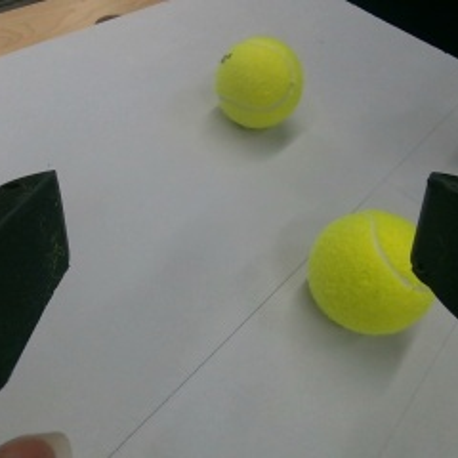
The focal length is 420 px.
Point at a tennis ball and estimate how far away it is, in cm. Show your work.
Pixel: (373, 296)
Opposite edges: (350, 214), (382, 332)
Size in the image = √((382 − 350)² + (332 − 214)²) = 122 px
True size ≈ 6.1 cm
Depth = focal length × true size / size in the image = 420 × 6.1 / 122 = 21.0 cm
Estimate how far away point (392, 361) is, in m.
0.231
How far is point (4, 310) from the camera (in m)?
0.073
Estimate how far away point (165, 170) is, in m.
0.293
